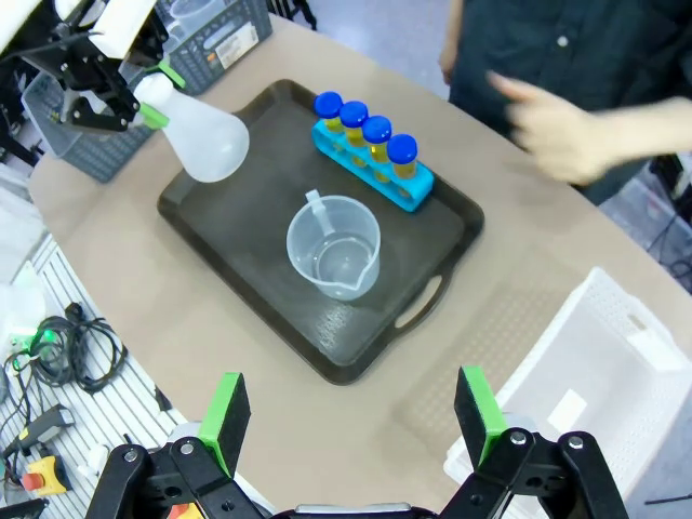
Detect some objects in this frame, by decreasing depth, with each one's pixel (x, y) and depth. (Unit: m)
1. black cable: [58, 348]; 0.643 m
2. gray plastic basket: [101, 157]; 0.544 m
3. dark brown tray: [238, 224]; 0.535 m
4. clear plastic beaker: [333, 242]; 0.505 m
5. blue tube rack: [407, 194]; 0.479 m
6. white plastic basket: [604, 367]; 0.429 m

